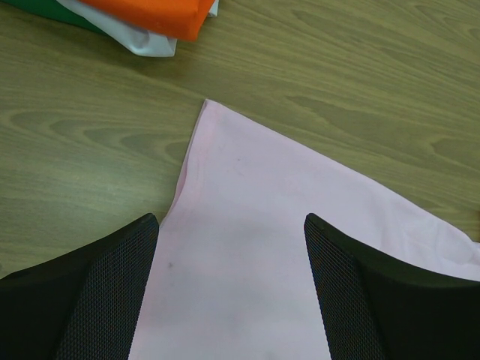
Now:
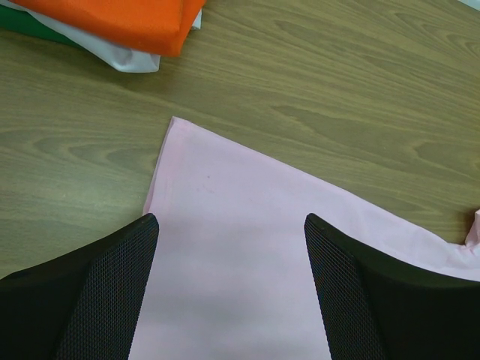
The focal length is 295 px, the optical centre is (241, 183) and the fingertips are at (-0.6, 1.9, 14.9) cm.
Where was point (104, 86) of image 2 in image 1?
[120, 71]
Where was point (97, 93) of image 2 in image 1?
[113, 77]
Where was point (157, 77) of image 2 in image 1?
[172, 63]
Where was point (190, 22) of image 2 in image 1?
[208, 4]
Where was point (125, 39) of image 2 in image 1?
[143, 20]
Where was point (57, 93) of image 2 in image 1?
[73, 76]
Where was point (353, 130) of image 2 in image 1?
[369, 123]
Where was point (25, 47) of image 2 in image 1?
[44, 30]
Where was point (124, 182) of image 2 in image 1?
[138, 167]
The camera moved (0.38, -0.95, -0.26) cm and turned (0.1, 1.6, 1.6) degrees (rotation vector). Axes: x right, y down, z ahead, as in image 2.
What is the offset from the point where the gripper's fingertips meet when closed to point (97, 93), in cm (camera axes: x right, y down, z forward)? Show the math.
Match in image 1: (113, 77)
Lens distortion: small
Corrected for the turn = (113, 77) rotated by (-0.1, -1.6, -1.6) degrees = (100, 80)
Parallax in y = 80 - 93 = -13 px
Pixels from centre = 80 - 183 = -103 px
Depth = (focal length * move down - pixels from centre * move ahead) / parallax = (295 * (-0.95) - (-103) * (-0.26)) / (-13) = (-280.25 - 26.78) / (-13) = -307.03 / (-13) = 23.6 cm
Right of the camera ~ -11.7 cm
Down from the camera ~ -7.3 cm
Offset = (right, down, depth) - fingertips = (-11.7, -7.3, 23.6) - (-0.6, 1.9, 14.9) = (-11.1, -9.2, 8.7) cm
Between the fingers? no
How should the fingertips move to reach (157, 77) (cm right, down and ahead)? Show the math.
Match in image 1: (172, 63)
Lens distortion: small
Corrected for the turn = (172, 63) rotated by (-0.1, -1.6, -1.6) degrees = (160, 65)
Parallax in y = 65 - 77 = -12 px
Pixels from centre = 65 - 183 = -118 px
Depth = (focal length * move down - pixels from centre * move ahead) / parallax = (295 * (-0.95) - (-118) * (-0.26)) / (-12) = (-280.25 - 30.68) / (-12) = -310.93 / (-12) = 25.9 cm
Right of the camera ~ -7.5 cm
Down from the camera ~ -9.4 cm
Offset = (right, down, depth) - fingertips = (-7.5, -9.4, 25.9) - (-0.6, 1.9, 14.9) = (-6.9, -11.3, 11.0) cm
Between the fingers? no
